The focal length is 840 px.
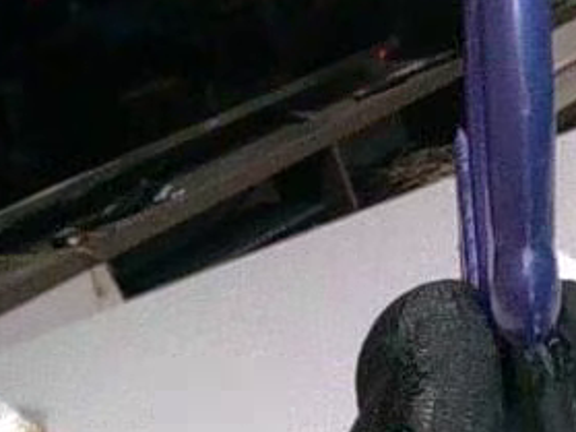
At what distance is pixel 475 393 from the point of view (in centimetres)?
7.0

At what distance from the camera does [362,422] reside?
7.6 centimetres

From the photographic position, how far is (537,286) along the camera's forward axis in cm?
7.6

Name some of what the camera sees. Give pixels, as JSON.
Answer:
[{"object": "hanger", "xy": [506, 73]}]

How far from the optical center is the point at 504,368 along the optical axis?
7.7cm

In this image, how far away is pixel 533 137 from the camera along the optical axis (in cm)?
7.6

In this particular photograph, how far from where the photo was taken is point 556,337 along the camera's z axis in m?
0.077

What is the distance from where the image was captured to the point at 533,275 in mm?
76

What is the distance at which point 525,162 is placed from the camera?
0.076m
